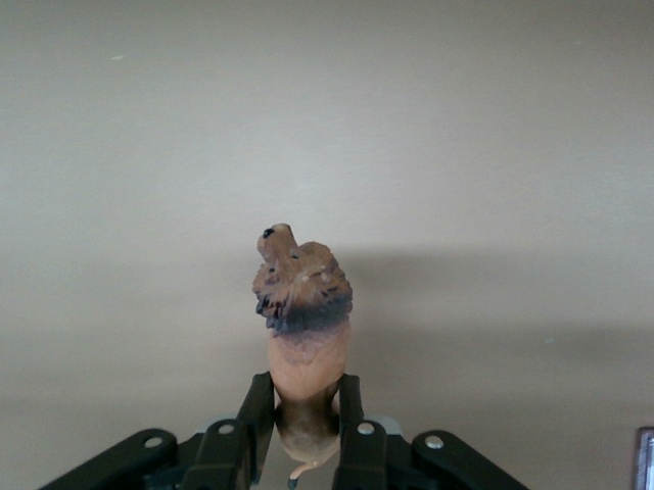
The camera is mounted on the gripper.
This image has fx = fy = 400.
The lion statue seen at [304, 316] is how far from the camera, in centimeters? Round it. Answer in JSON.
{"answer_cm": 13}
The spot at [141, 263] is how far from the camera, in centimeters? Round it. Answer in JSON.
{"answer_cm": 31}
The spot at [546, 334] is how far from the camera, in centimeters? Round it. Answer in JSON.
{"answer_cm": 30}
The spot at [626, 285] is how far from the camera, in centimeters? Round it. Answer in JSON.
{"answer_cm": 30}
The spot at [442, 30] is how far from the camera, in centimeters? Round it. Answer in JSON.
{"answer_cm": 28}
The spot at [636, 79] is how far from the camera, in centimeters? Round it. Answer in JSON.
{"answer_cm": 28}
